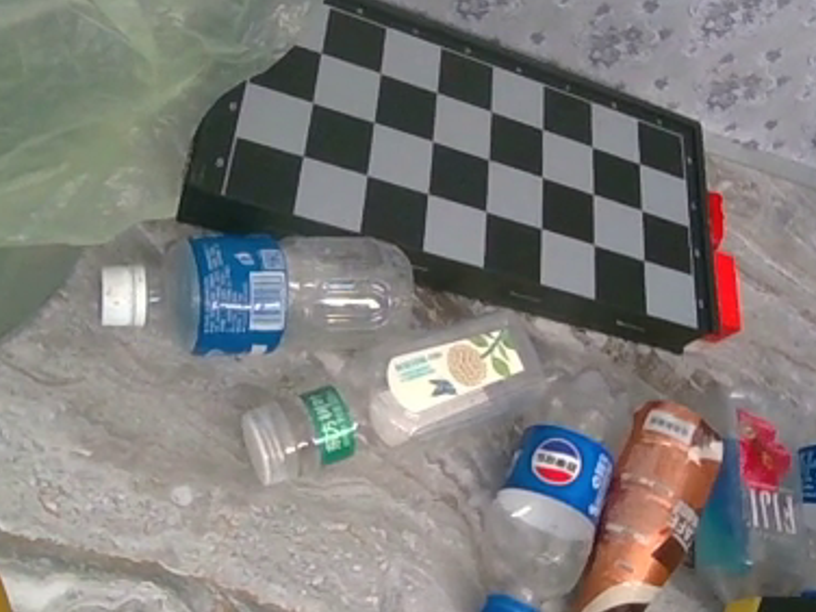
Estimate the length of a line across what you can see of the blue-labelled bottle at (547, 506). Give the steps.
True size ≈ 5.4 cm
Edge pixels: (500, 491), (595, 522)
Apparent size = √((595 - 500)² + (522 - 491)²) = 100 px
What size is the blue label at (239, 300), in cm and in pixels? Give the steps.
True size ≈ 5.9 cm
Edge pixels: (237, 238), (242, 353)
Apparent size = √((242 - 237)² + (353 - 238)²) = 115 px
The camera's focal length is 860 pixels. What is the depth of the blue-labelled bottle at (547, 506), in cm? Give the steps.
Depth = focal length · true size / apparent size = 860 · 5.4 / 100 = 46.4 cm
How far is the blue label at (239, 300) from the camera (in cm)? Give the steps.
Depth = focal length · true size / apparent size = 860 · 5.9 / 115 = 44.1 cm
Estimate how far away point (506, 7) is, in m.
0.634
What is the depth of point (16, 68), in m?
0.191
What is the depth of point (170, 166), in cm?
25.2
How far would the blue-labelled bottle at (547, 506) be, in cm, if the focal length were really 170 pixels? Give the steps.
Depth = focal length · true size / apparent size = 170 · 5.4 / 100 = 9.2 cm
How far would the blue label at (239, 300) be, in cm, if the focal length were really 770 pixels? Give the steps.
Depth = focal length · true size / apparent size = 770 · 5.9 / 115 = 39.5 cm
